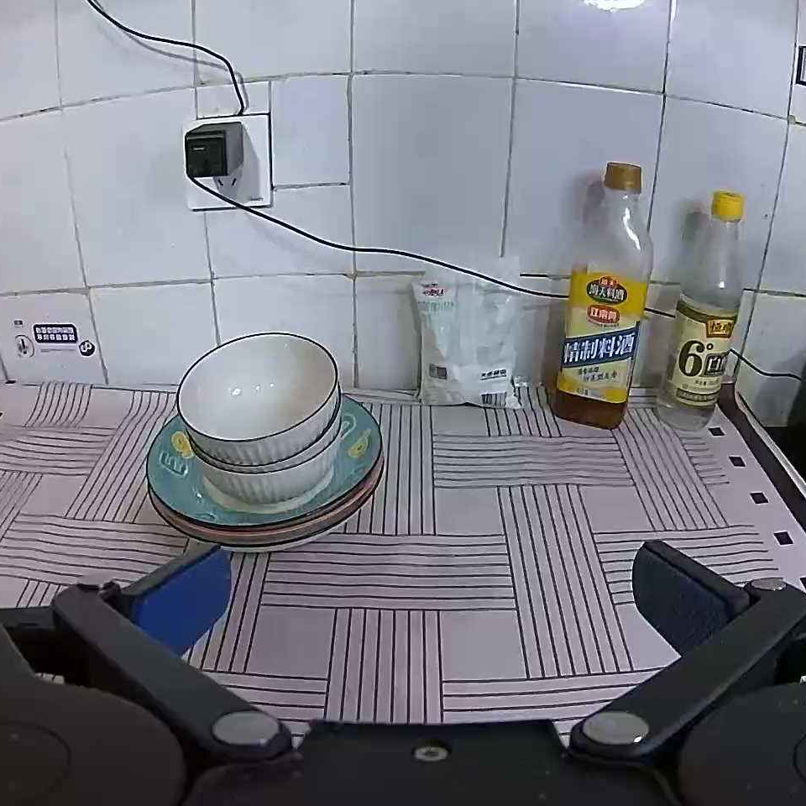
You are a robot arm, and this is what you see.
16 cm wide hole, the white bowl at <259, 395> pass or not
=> yep
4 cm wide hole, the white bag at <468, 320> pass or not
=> nope
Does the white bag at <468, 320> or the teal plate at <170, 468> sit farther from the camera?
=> The white bag lies farther out.
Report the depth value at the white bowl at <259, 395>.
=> It's about 48.5 cm away.
